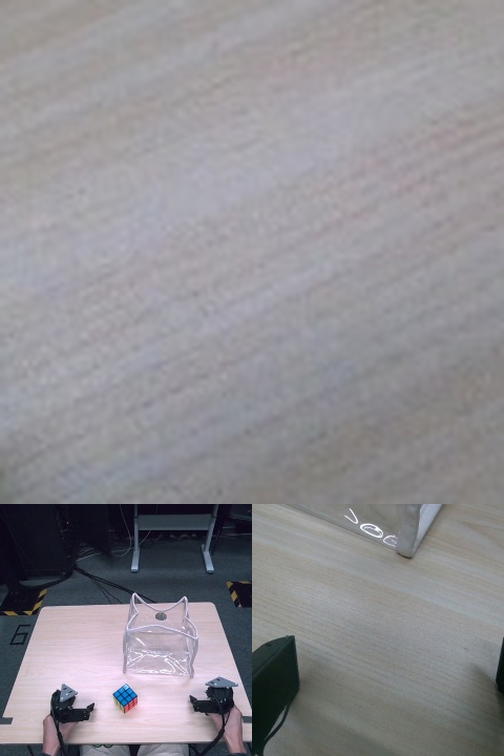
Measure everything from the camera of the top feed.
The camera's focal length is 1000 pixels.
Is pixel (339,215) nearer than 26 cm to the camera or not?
Yes
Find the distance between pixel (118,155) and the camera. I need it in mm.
Looks like 123 mm.
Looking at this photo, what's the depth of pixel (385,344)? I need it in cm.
Roughly 11.0 cm from the viewpoint.
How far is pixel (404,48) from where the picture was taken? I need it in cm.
Pixel (404,48) sits about 13.4 cm away.
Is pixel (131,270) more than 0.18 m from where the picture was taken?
No
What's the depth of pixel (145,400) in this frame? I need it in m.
About 0.105 m.
